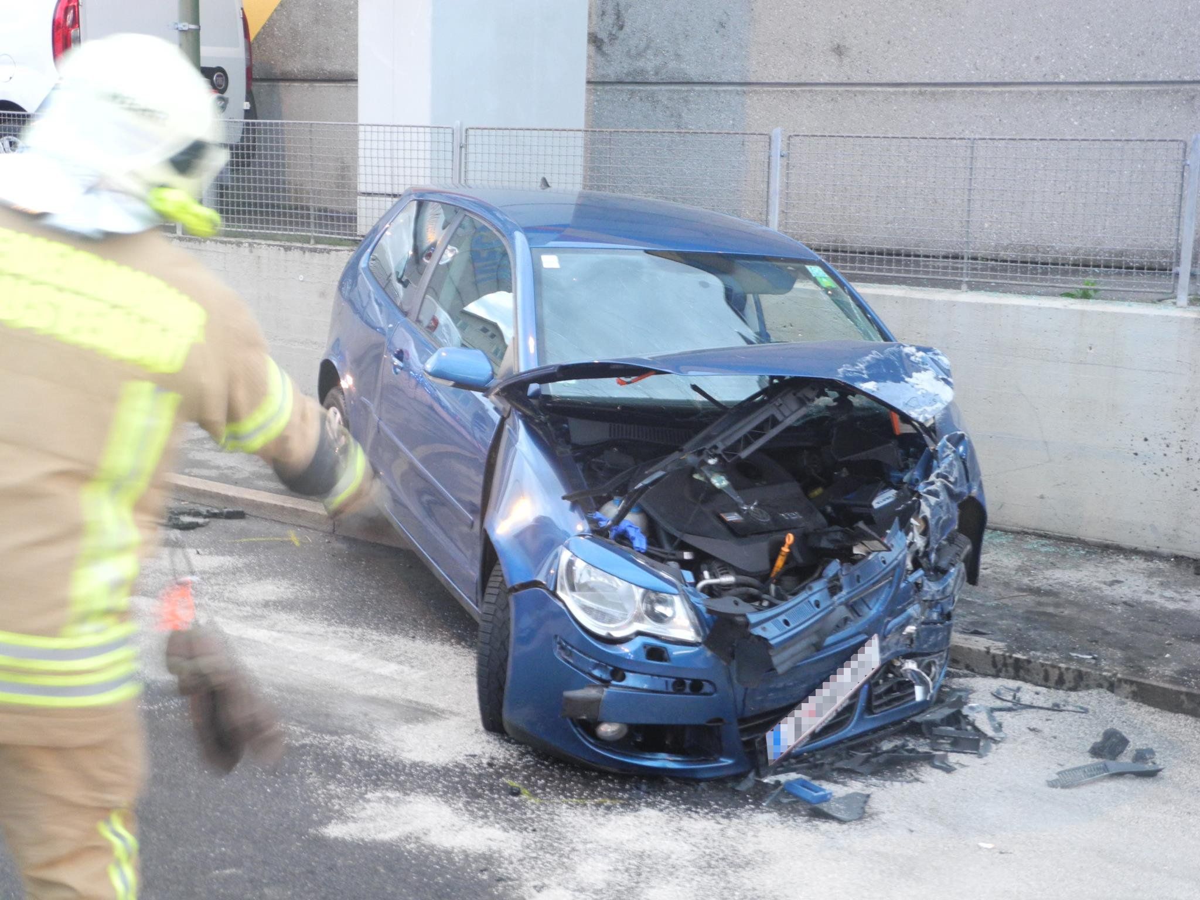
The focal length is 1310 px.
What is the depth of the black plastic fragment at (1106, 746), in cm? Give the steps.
Edge pixels: (1117, 729), (1094, 757)
Physical size ≈ 12.5 cm
Apparent size = sqrt((1117 - 1094)^2 + (757 - 729)^2) = 36 px
Depth = focal length * physical size / apparent size = 1310 * 12.5 / 36 = 454.9 cm
